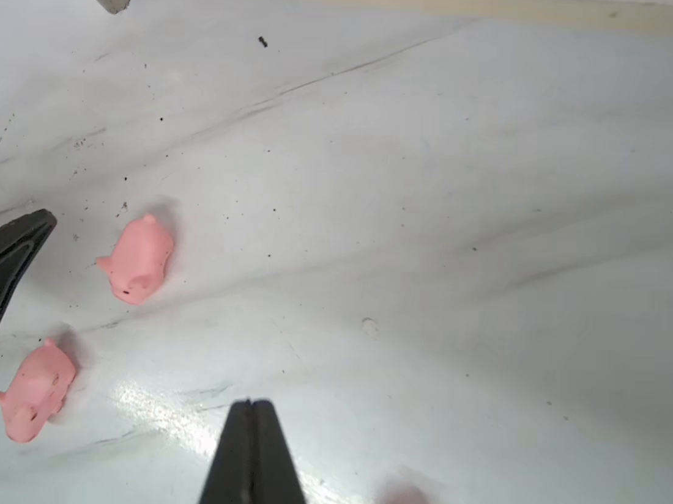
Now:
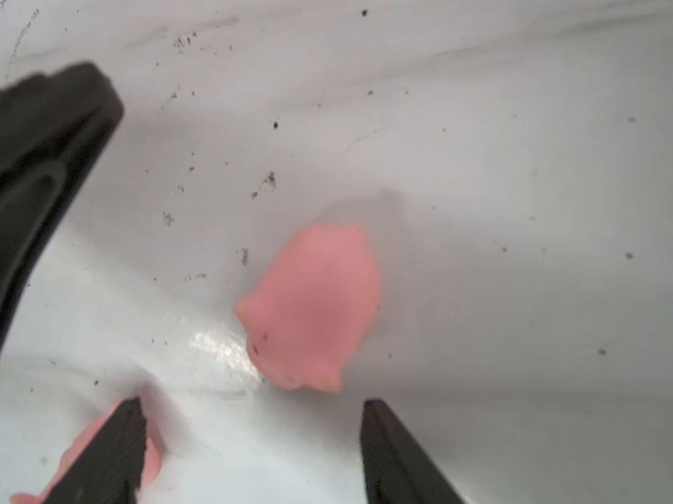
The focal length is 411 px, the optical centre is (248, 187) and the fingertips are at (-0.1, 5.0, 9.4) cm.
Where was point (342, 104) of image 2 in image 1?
[155, 163]
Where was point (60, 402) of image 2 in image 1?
[19, 357]
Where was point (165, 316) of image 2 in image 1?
[76, 290]
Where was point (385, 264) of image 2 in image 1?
[178, 236]
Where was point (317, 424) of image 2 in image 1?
[155, 327]
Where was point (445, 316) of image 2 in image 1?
[206, 255]
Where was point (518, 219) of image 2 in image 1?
[231, 202]
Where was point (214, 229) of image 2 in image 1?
[99, 237]
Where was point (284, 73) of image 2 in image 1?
[128, 152]
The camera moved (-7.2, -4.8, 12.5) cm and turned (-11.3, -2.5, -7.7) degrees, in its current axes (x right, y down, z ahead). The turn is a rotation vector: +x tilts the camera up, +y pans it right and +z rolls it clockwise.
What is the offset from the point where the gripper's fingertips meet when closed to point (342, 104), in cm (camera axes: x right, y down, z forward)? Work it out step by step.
Match in image 1: (155, 163)
Lens distortion: small
Corrected for the turn = (155, 163) rotated by (11.3, 2.5, 7.7) degrees = (180, 69)
Shift in x = 180 − 342 = -162 px
Pixels from centre = 180 − 248 = -68 px
Depth = (focal length × move right − pixels from centre × move ahead) / shift = (411 × (-7.2) − (-68) × 12.5) / (-162) = (-2959.2 − (-850)) / (-162) = -2109.2 / (-162) = 13.0 cm
Right of the camera = (x − centre x) × depth / focal length = (342 − 248) × 13.0 / 411 = 3.0 cm
Down from the camera = (y − centre y) × depth / focal length = (104 − 187) × 13.0 / 411 = -2.6 cm
Offset = (right, down, depth) − fingertips = (3.0, -2.6, 13.0) − (-0.1, 5.0, 9.4) = (3.1, -7.6, 3.6) cm
Between the fingers? no
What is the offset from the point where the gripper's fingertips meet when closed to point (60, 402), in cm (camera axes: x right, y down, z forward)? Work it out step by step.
Match in image 1: (19, 357)
Lens distortion: small
Corrected for the turn = (19, 357) rotated by (11.3, 2.5, 7.7) degrees = (39, 238)
Shift in y = 238 − 402 = -164 px
Pixels from centre = 238 − 187 = 51 px
Depth = (focal length × move down − pixels from centre × move ahead) / shift = (411 × (-4.8) − 51 × 12.5) / (-164) = (-1972.8 − 637.5) / (-164) = -2610.3 / (-164) = 15.9 cm
Right of the camera ≈ -7.3 cm
Down from the camera ≈ 7.8 cm
Offset = (right, down, depth) − fingertips = (-7.3, 7.8, 15.9) − (-0.1, 5.0, 9.4) = (-7.2, 2.8, 6.5) cm
Between the fingers? no
